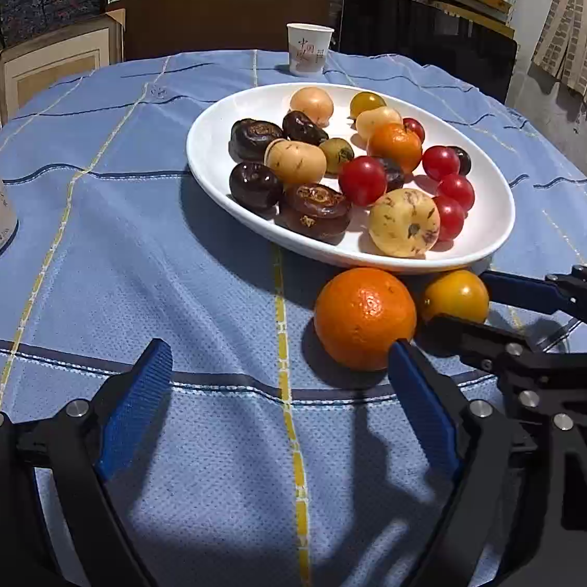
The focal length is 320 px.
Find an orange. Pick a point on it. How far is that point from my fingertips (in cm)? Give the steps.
Where the fingertips would meet: pixel (277, 343), depth ≈ 13.1 cm
Orange: pixel (366, 308), depth ≈ 12.3 cm
Ahead = object depth - fingertip depth = 12.3 - 13.1 = -0.8 cm
Right of the fingertips ≈ 3.5 cm
Down from the fingertips ≈ -1.6 cm
Straight-line distance = √(ahead² + right² + down²) = √((-0.8)² + 3.5² + (-1.6)²) = 3.9 cm
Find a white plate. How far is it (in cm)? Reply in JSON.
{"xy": [490, 220], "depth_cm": 19.5}
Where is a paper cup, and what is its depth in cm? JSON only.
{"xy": [308, 39], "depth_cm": 39.1}
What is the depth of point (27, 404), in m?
0.11
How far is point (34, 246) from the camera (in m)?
0.18
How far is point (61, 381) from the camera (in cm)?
12.4
